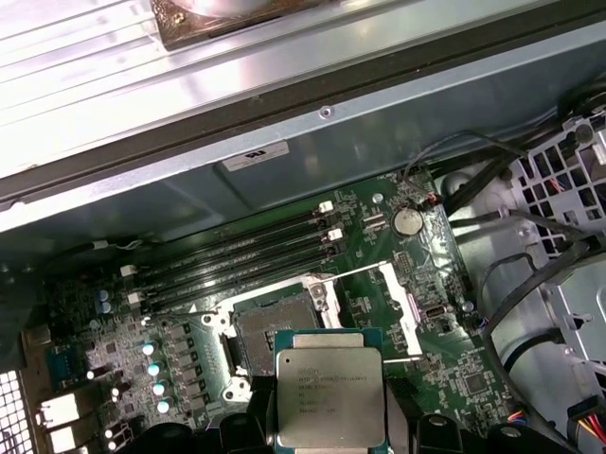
The camera is separated from the cpu cover located at 403,304 by 22 cm.
In the comparison between the spot at pixel 579,164 and the spot at pixel 114,352, the closer to the camera is the spot at pixel 579,164.
As far as I can tell, the spot at pixel 294,334 is 15 cm from the camera.
Comparing the spot at pixel 12,214 with the spot at pixel 445,343, the nearer to the camera is the spot at pixel 12,214.
The photo places the spot at pixel 430,237 at a depth of 27 cm.
The spot at pixel 579,164 and the cpu cover located at 403,304 are 13 cm apart.
From the lens, the spot at pixel 417,162 is about 28 cm away.
Measured point to point, the spot at pixel 294,334 and the spot at pixel 417,162 are 18 cm apart.
